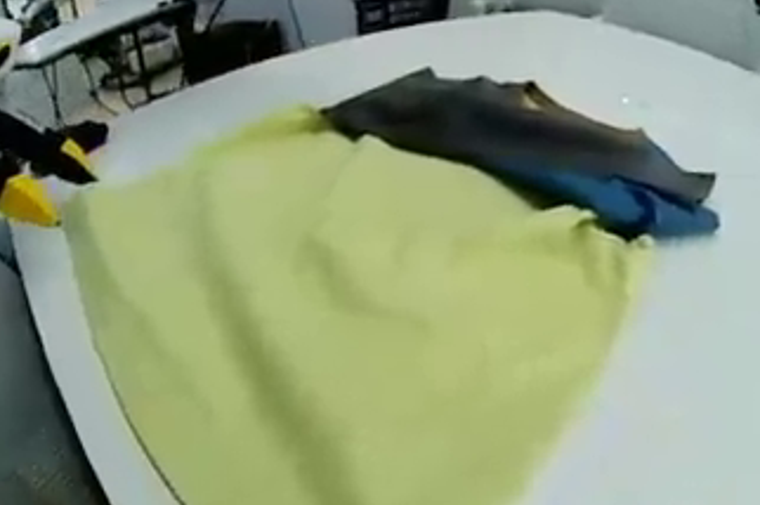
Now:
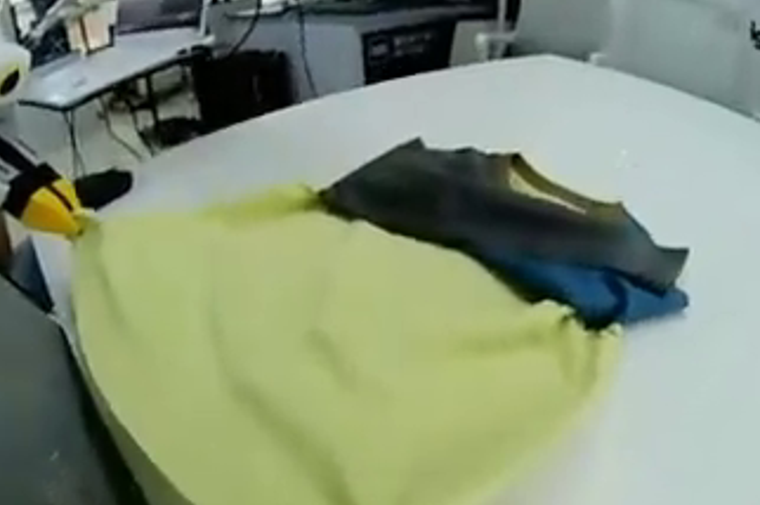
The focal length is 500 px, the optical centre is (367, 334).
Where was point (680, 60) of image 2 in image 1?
[683, 20]
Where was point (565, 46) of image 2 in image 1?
[565, 6]
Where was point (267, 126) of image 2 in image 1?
[261, 71]
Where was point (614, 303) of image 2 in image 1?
[641, 213]
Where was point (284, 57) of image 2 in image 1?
[277, 26]
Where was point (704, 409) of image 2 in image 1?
[753, 341]
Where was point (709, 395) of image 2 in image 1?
[756, 326]
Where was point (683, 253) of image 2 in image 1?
[709, 178]
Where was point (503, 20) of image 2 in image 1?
out of view
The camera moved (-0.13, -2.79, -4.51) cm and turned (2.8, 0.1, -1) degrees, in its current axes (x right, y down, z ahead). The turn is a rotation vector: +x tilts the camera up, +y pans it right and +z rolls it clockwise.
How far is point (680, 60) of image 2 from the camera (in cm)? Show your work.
Match in image 1: (683, 20)
Lens distortion: too large to triangulate
Depth by eye ≈ 112.7 cm
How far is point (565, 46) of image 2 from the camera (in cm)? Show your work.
Match in image 1: (565, 6)
Lens distortion: too large to triangulate
Depth by eye ≈ 202.5 cm
